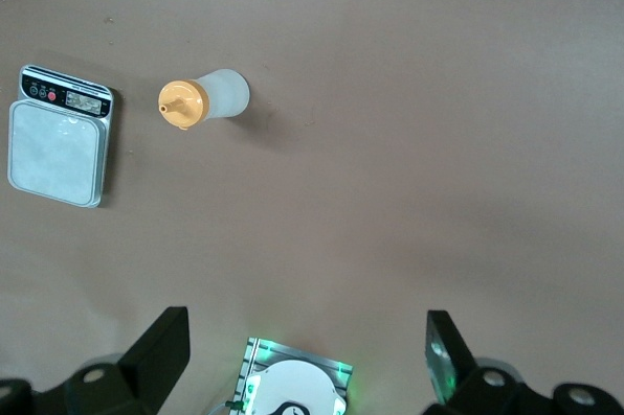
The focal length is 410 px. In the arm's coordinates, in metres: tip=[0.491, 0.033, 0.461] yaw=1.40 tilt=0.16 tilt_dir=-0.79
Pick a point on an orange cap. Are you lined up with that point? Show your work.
Orange cap: at (182, 98)
Where the gripper would land: (355, 136)
Offset right in the picture ≈ -0.186 m
Offset up in the picture ≈ 0.069 m
Picture right, in the arm's axes = (cos(yaw), sin(yaw)) = (cos(1.40), sin(1.40)) = (0.170, 0.985)
Picture up, in the arm's axes = (-sin(yaw), cos(yaw)) = (-0.985, 0.170)
Move = offset right × picture right + offset up × picture up = -0.186 × (0.170, 0.985) + 0.069 × (-0.985, 0.170) = (-0.100, -0.171) m
Target = tip + move = (0.491, 0.033) + (-0.100, -0.171) = (0.391, -0.138) m
Length of the move = √((-0.100)² + (-0.171)²) = 0.198 m
Lined up (within 0.02 m)? 0.198 ≥ 0.02, so no
